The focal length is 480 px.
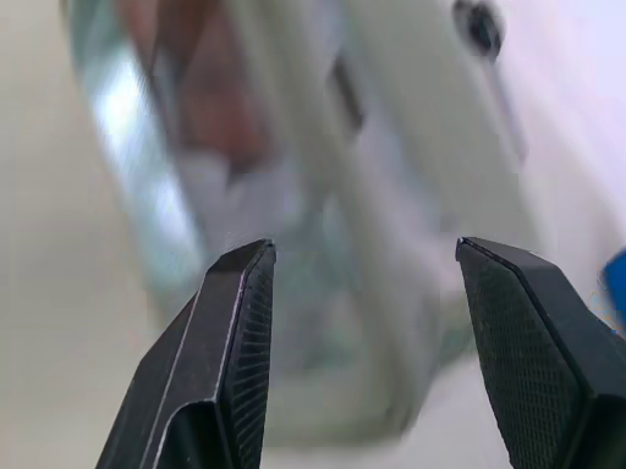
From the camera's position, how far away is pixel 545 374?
0.209 ft

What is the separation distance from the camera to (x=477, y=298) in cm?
9.3

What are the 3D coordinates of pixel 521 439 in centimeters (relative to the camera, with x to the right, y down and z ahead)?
(3.1, 3.1, 7.1)

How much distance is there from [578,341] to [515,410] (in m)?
0.02

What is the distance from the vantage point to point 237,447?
6.3cm

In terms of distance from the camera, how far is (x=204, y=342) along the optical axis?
6.5cm

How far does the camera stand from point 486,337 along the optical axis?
0.09m

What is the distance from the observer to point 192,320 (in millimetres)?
68

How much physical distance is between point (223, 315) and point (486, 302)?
4.8cm

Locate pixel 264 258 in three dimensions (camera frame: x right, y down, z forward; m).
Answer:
(-0.009, 0.005, 0.095)

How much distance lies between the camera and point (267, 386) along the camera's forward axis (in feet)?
0.28

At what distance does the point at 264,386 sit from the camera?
0.08m

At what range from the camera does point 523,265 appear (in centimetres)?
7.6

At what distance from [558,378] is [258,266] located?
1.94 inches

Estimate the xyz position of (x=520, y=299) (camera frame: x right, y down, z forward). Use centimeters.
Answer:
(3.1, 1.0, 7.1)

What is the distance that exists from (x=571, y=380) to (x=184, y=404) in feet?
0.15
